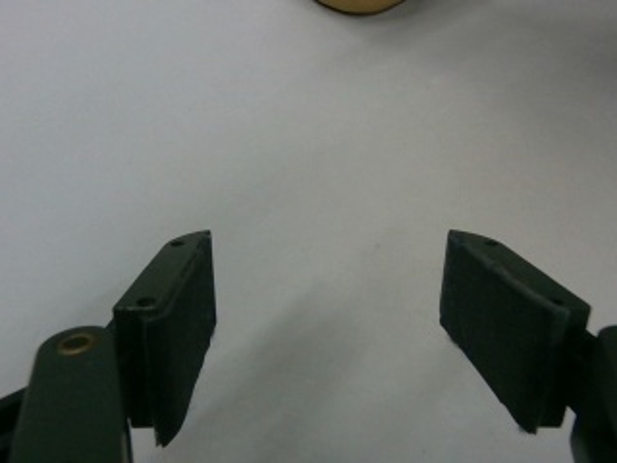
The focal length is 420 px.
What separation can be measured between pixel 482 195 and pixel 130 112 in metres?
0.152

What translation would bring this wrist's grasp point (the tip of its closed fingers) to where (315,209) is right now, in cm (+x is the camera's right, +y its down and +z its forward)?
(-0.4, -1.5, 4.4)

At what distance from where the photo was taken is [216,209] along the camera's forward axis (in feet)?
0.508

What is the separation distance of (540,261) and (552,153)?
0.056 meters

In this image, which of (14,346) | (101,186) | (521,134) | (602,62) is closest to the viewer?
(14,346)

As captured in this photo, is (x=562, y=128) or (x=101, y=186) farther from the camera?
(x=562, y=128)

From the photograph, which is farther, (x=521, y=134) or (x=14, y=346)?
(x=521, y=134)

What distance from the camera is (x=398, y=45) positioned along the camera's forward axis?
0.699 ft

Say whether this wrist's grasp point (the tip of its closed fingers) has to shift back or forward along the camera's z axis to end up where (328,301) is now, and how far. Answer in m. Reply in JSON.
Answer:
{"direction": "forward", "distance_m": 0.025}

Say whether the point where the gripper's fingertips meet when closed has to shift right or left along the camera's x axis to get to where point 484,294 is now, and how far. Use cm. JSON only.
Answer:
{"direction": "right", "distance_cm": 2.8}

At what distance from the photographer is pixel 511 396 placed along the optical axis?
0.077m

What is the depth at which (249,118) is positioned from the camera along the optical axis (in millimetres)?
181

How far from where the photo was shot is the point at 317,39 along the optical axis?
213mm

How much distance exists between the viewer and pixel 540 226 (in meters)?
0.158

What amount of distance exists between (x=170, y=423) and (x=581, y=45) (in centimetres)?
25.8

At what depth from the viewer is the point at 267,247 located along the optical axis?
0.147 meters

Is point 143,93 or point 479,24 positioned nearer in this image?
point 143,93

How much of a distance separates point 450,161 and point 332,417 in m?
0.111

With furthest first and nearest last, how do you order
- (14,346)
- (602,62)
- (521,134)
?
(602,62) > (521,134) > (14,346)

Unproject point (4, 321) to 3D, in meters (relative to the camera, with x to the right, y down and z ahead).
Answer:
(-0.097, 0.029, 0.128)

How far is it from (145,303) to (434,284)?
0.338 ft

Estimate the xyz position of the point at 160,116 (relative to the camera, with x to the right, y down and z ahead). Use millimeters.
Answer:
(-64, -50, 179)

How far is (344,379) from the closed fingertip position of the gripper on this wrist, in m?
0.040

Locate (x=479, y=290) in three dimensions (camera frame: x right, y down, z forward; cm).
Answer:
(3.4, 1.2, 8.5)

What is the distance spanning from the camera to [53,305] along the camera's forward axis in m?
0.132

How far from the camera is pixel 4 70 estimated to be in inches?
7.50

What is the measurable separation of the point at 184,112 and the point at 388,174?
3.63 inches
